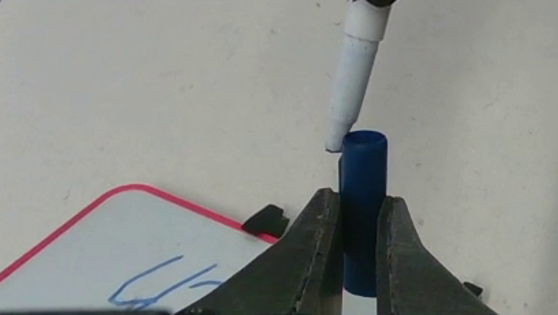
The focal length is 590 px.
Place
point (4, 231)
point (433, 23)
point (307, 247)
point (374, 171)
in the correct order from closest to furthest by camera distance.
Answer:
1. point (307, 247)
2. point (374, 171)
3. point (433, 23)
4. point (4, 231)

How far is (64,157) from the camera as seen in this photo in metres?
0.554

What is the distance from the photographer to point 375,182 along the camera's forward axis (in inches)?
5.49

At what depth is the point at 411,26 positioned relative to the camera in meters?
0.473

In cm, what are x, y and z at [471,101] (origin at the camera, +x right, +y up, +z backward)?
(14.5, 4.2, -42.6)

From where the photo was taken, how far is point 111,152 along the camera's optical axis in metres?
0.537

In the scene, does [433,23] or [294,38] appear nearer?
[433,23]

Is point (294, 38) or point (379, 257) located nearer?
point (379, 257)

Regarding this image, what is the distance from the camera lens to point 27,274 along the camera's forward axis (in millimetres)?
416

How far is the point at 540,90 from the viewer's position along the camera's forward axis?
1.339ft

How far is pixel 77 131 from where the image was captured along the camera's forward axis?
22.10 inches

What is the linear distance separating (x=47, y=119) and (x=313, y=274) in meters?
0.536

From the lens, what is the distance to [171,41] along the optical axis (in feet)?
1.850

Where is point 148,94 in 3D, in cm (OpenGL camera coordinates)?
(-11.2, 5.6, -54.8)

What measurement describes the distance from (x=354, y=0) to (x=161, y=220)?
0.339 m

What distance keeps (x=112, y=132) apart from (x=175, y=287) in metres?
0.201

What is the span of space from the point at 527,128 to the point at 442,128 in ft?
0.202

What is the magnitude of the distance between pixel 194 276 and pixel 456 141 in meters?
0.204

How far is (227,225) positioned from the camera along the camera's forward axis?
1.411ft

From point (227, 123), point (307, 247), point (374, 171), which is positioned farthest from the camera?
point (227, 123)

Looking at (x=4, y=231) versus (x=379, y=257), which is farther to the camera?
(x=4, y=231)

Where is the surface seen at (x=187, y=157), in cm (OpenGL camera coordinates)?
(-7.2, 0.0, -50.4)

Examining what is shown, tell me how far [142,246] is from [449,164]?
0.221 meters
